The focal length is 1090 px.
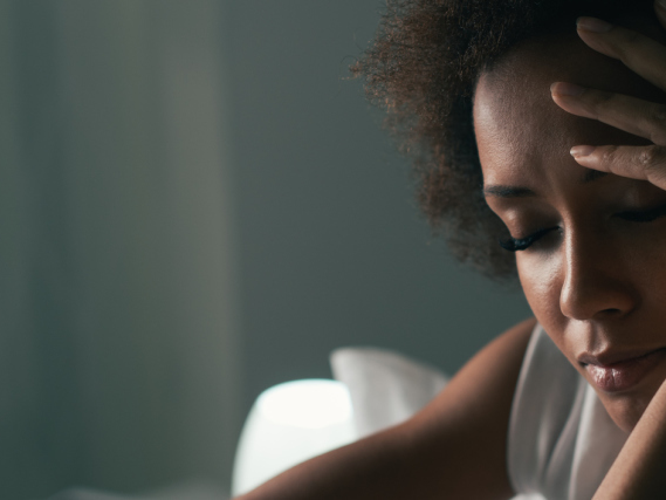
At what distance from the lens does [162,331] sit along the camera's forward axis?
2.33 metres

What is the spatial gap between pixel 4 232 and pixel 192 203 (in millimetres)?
396

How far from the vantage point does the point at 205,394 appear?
7.85 feet

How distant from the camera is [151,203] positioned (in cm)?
224

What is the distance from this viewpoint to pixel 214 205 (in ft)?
7.42

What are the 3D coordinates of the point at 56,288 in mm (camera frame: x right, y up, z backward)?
(-510, -72, -2120)

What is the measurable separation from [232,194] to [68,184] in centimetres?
30

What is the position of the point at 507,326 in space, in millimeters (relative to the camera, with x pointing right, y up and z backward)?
(377, -165, -2334)

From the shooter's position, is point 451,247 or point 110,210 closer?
point 451,247

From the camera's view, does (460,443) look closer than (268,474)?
Yes

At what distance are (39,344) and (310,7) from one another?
2.63 ft

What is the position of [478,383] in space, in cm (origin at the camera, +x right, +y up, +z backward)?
(16, -15, -118)

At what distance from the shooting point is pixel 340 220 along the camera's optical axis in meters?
2.15

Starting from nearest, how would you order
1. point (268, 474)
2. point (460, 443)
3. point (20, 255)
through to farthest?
point (460, 443) < point (268, 474) < point (20, 255)

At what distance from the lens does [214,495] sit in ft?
8.03

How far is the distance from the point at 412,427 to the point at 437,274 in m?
1.11

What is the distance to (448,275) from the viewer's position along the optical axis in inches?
88.4

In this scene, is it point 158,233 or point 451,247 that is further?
point 158,233

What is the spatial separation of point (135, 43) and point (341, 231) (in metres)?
0.53

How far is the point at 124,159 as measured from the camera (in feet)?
7.14

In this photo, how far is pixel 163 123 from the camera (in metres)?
2.21

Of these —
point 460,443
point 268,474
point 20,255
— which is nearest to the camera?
point 460,443

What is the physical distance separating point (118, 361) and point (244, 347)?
0.25 meters
